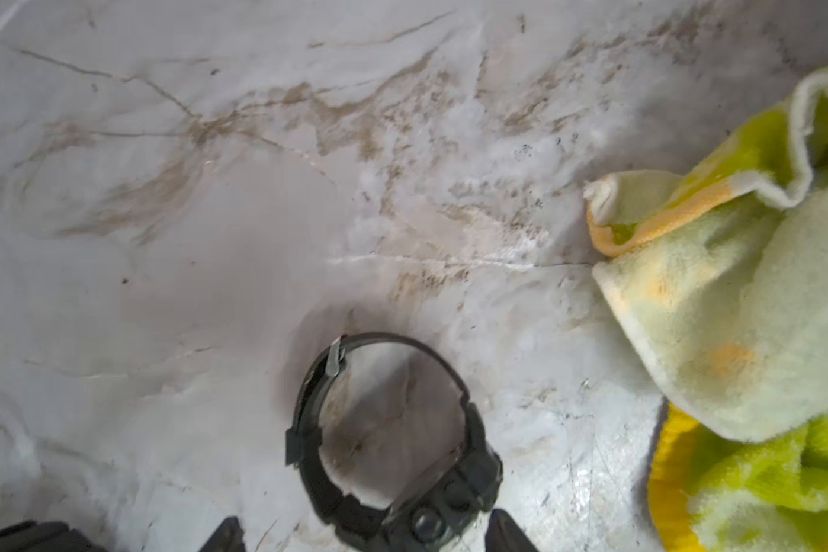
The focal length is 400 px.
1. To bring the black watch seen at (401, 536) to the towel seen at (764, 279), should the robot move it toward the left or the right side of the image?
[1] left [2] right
[2] right
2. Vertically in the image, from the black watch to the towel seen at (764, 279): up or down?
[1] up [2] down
[1] up
